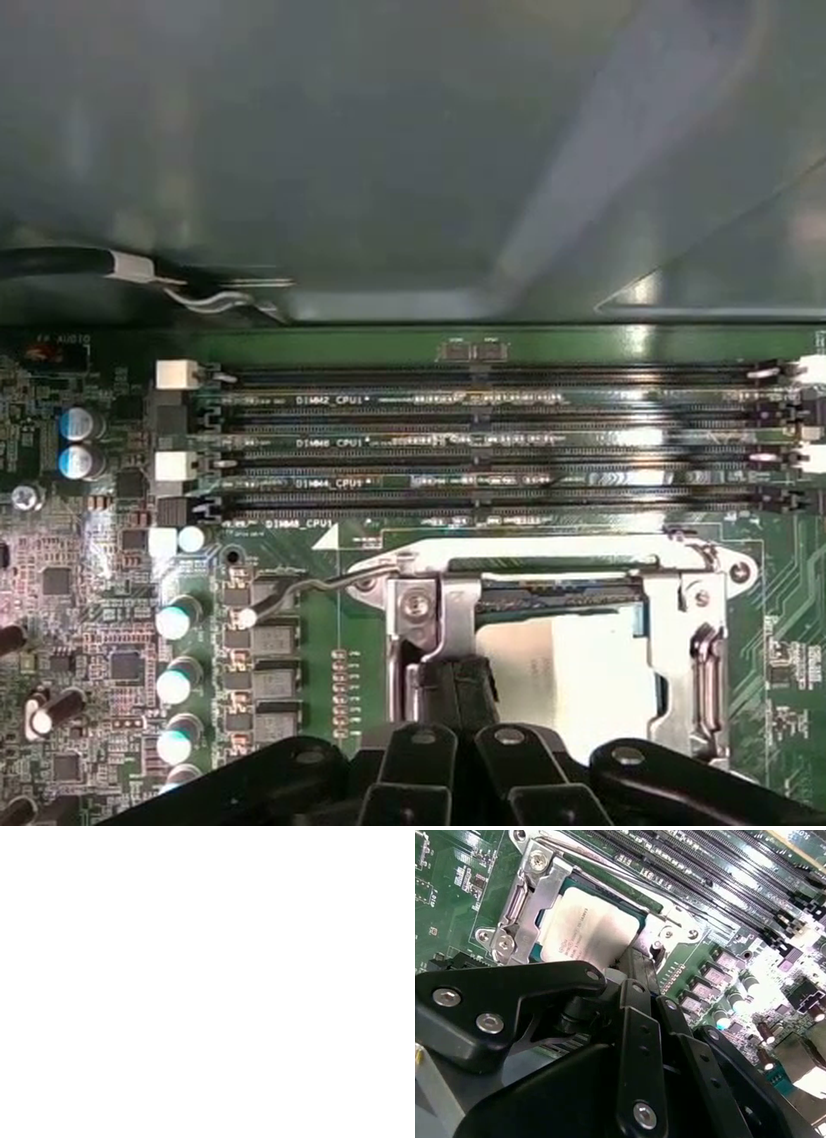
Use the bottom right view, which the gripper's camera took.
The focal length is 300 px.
Q: Estimate the camera's range to the cpu at (598, 932). Use meters. A rough figure will do.
A: 0.15 metres
Q: dist the cpu at (598, 932) to pixel (635, 939), in meters? A rough figure will do.
A: 0.02 metres
Q: What's the camera depth reading for pixel (635, 939), in meters? A rough figure will do.
A: 0.15 metres
